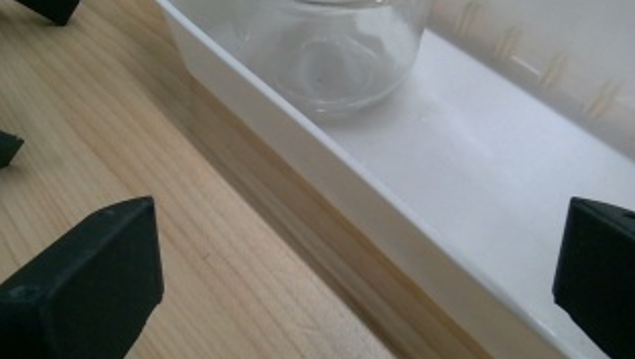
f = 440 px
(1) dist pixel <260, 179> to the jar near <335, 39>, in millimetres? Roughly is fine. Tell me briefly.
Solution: About 66 mm apart.
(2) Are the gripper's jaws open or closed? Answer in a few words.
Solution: The gripper is open.
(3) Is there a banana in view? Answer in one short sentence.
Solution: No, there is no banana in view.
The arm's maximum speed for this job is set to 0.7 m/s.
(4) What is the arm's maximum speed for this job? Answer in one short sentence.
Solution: The arm's maximum speed is 0.7 m/s.
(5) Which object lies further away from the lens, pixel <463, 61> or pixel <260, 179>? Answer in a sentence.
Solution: Pixel <463, 61> is the farther one.
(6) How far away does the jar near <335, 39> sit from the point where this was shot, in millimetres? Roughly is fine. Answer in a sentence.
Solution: I'd estimate 154 mm.
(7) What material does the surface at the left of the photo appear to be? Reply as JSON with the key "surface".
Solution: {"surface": "light wood"}
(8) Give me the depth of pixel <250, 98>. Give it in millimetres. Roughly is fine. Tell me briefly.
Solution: 160 mm from the camera.
